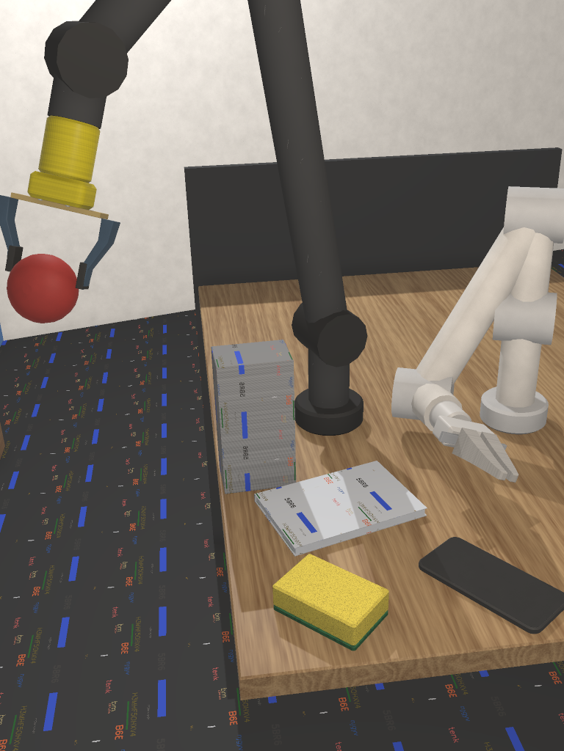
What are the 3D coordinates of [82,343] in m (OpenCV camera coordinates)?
(-0.813, -0.130, 3.241)

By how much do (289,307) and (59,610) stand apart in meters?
0.891

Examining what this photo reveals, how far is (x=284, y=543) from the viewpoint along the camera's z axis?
3.021 feet

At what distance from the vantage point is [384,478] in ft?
3.332

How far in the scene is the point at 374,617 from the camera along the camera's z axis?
78.3cm

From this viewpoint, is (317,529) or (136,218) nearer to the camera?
(317,529)

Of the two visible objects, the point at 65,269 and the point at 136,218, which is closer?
the point at 65,269

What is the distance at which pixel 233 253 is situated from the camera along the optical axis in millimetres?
1716

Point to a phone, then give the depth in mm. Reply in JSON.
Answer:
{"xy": [494, 584], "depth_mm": 835}

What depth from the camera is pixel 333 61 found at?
334.5 cm

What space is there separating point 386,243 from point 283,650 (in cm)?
115.2

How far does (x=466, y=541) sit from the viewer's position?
2.957ft

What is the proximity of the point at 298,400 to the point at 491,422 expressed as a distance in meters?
0.279

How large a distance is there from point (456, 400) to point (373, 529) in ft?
0.736

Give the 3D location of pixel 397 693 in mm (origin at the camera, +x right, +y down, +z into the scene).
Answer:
(232, 638, 1592)

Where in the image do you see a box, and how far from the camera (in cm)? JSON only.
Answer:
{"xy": [255, 415], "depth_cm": 97.2}

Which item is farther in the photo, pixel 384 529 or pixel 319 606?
pixel 384 529

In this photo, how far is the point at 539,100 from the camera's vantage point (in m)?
3.800

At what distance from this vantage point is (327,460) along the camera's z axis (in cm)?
108.1
